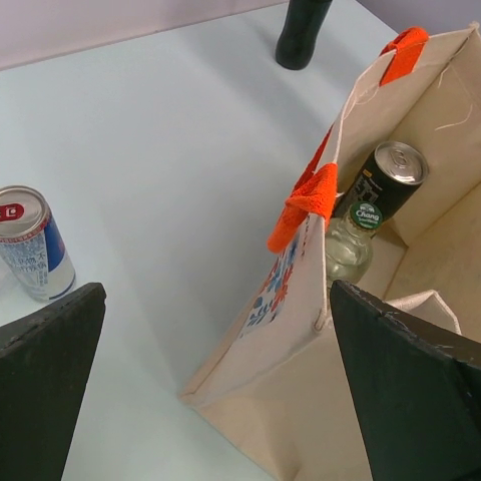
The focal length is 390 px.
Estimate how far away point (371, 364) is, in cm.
11.0
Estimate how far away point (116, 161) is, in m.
0.519
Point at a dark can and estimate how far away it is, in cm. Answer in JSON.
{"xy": [388, 180], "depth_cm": 37.1}
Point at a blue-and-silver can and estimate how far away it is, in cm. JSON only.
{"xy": [27, 246], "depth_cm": 31.5}
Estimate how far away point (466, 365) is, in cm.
6.8
